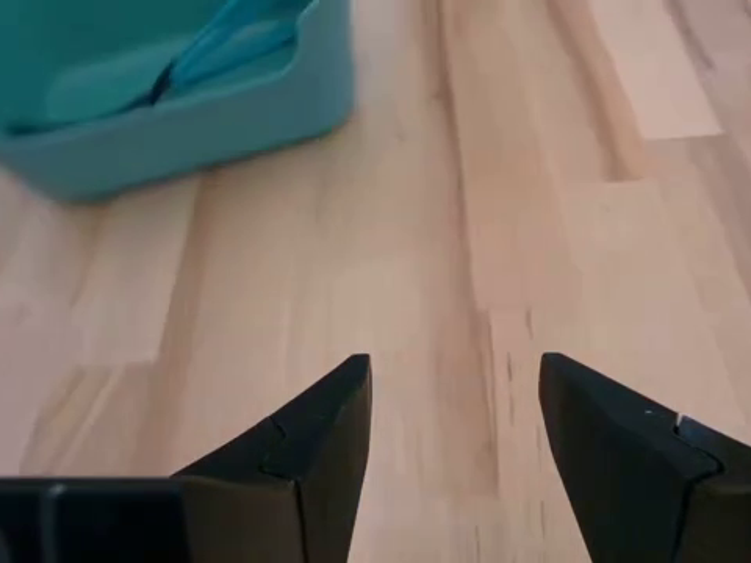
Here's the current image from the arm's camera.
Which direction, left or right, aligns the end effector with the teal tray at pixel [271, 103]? left
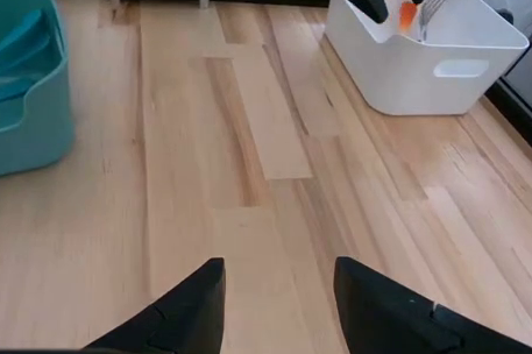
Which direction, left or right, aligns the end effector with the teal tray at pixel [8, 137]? left
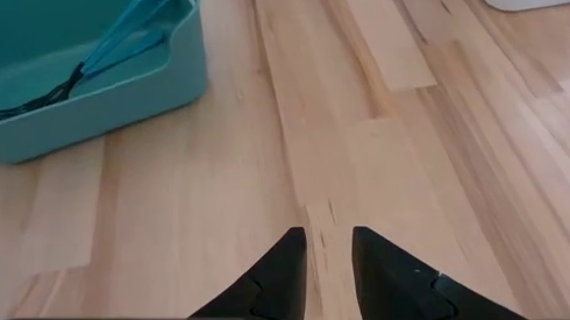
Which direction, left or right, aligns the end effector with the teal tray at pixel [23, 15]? left
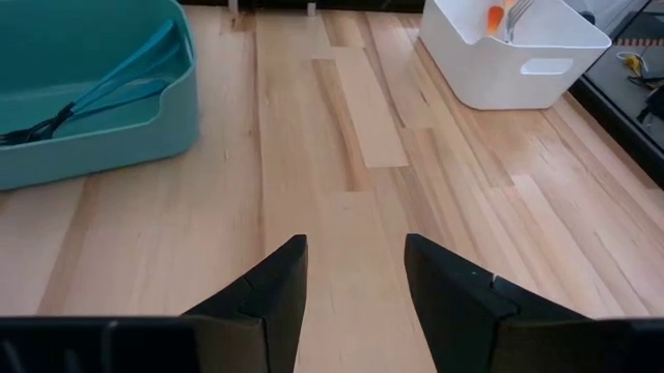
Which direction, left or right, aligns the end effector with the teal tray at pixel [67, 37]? left
